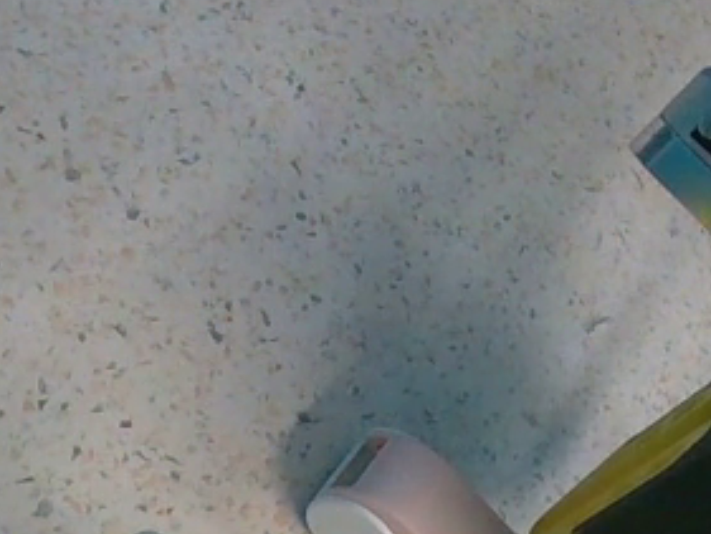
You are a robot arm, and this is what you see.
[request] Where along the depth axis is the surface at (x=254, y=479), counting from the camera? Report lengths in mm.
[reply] 241 mm
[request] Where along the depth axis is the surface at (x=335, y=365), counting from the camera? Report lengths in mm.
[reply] 267 mm
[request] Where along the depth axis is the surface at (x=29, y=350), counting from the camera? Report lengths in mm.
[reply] 220 mm
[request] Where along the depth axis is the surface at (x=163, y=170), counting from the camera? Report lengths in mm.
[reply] 259 mm
